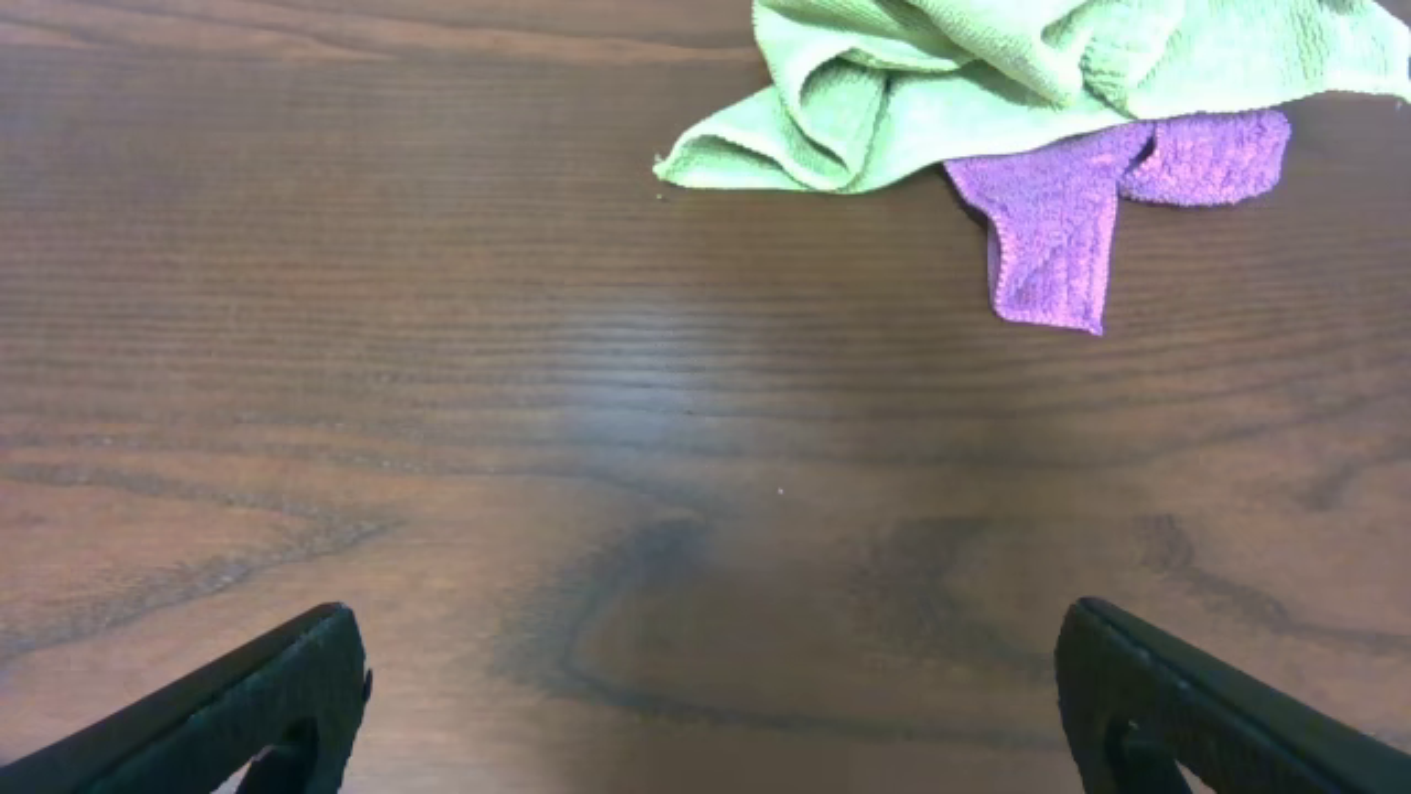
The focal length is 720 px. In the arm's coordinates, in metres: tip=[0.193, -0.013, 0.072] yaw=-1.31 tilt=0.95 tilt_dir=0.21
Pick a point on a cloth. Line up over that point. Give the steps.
Cloth: pixel (918, 80)
Where the gripper would land: (675, 718)
Error right in the image ≈ 0.079 m
Error up in the image ≈ 0.203 m
Image right, in the arm's axes = (cos(yaw), sin(yaw)) = (cos(-1.31), sin(-1.31)) = (0.258, -0.966)
Image up, in the arm's axes = (-sin(yaw), cos(yaw)) = (0.966, 0.258)
Move = error right · image right + error up · image up = 0.079 · (0.258, -0.966) + 0.203 · (0.966, 0.258) = (0.216, -0.024) m
New position = tip + move = (0.193, -0.013) + (0.216, -0.024) = (0.409, -0.037) m
Length of the move = √(0.216² + (-0.024)²) = 0.217 m
Lined up before moving (within 0.02 m)? 0.217 ≥ 0.02, so no
